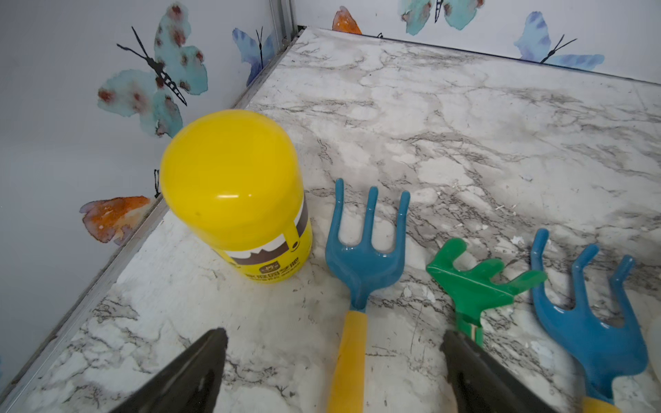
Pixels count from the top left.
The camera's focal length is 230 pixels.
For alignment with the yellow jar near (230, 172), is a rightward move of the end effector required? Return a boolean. False
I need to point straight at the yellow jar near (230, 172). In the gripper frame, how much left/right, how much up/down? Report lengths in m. Left 0.050m, then up 0.052m.
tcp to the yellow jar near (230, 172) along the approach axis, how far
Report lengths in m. 0.046m.
